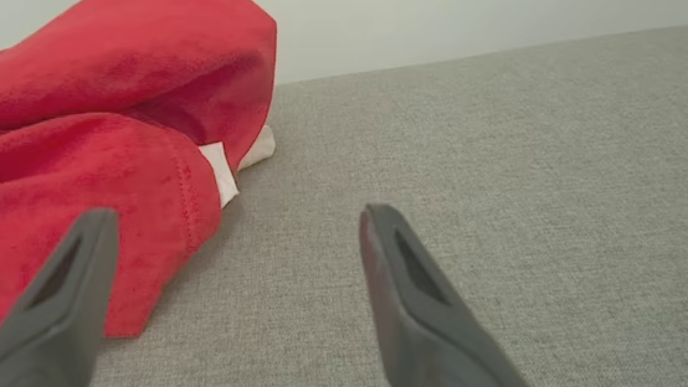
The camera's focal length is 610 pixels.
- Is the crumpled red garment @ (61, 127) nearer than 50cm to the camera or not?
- Yes.
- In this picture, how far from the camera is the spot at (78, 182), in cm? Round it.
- 22cm.
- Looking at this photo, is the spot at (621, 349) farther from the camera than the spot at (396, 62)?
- No.
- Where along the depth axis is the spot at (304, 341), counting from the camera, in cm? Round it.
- 22cm.
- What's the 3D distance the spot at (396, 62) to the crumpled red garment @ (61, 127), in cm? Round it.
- 44cm.
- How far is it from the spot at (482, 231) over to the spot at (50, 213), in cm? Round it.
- 18cm.
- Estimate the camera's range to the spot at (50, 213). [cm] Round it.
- 21cm.
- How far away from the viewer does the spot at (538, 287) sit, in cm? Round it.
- 24cm.
